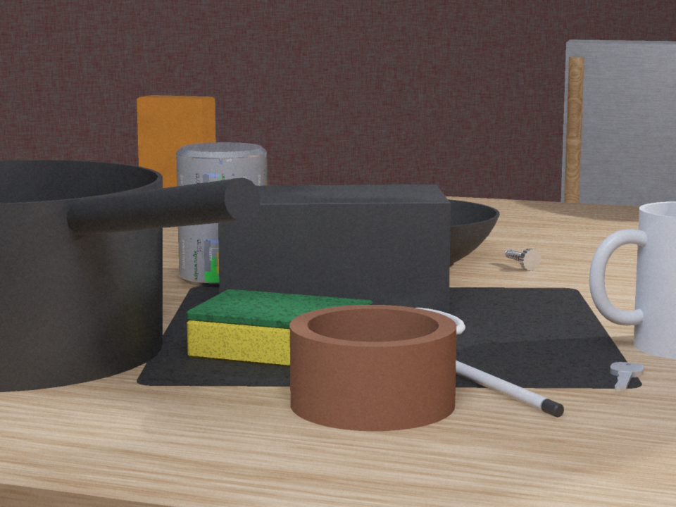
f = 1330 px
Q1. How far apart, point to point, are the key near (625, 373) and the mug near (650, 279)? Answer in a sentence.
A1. The direct distance between the key near (625, 373) and the mug near (650, 279) works out to 3in.

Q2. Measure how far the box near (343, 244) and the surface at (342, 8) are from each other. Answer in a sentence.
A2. The distance from the box near (343, 244) to the surface at (342, 8) is 151in.

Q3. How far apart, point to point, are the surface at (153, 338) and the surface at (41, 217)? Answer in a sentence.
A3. The direct distance between the surface at (153, 338) and the surface at (41, 217) works out to 5in.

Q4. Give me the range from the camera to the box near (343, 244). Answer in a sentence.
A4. The estimated depth of the box near (343, 244) from the camera is 38in.

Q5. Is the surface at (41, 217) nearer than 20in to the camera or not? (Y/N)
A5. N

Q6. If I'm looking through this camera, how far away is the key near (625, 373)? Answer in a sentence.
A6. Along the camera's viewing axis, the key near (625, 373) is 33in out.

